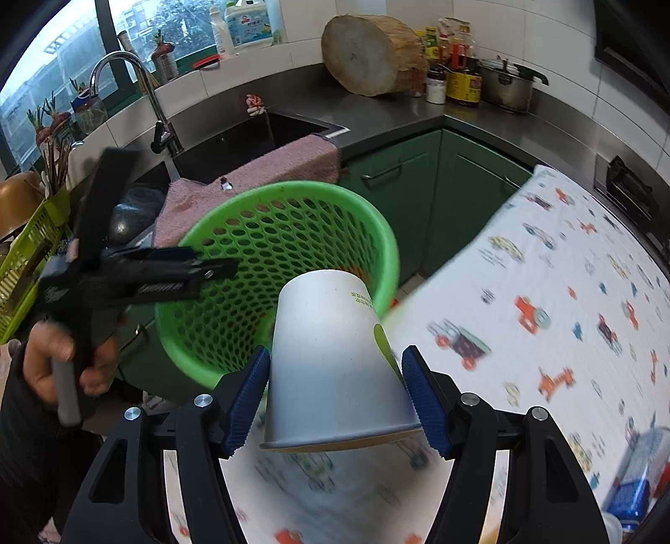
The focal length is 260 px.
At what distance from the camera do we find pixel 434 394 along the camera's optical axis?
0.074 metres

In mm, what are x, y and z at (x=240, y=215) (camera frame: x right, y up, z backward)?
(-132, 98, -336)

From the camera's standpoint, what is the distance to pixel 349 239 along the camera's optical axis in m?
0.336

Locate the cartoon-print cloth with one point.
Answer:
(565,301)

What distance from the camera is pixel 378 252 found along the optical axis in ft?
0.823

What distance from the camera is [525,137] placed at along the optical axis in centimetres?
46.3

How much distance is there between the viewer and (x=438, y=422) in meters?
0.067

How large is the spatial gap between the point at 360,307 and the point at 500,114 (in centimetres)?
87.7

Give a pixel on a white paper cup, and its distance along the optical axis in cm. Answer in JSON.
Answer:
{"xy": [330, 360], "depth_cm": 9.4}

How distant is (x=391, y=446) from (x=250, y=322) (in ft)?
1.085

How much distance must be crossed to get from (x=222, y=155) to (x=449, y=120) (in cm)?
66.2

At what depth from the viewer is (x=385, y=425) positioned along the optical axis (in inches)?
2.95

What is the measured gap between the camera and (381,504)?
5.09 inches

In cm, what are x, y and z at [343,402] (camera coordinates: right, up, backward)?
(0.3, -4.0, -8.1)

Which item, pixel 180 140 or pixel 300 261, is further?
pixel 180 140

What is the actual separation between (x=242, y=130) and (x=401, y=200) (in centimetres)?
52.2

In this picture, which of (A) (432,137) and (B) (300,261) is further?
(A) (432,137)

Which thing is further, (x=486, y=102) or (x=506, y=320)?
(x=486, y=102)

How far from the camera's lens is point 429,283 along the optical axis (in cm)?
23.1
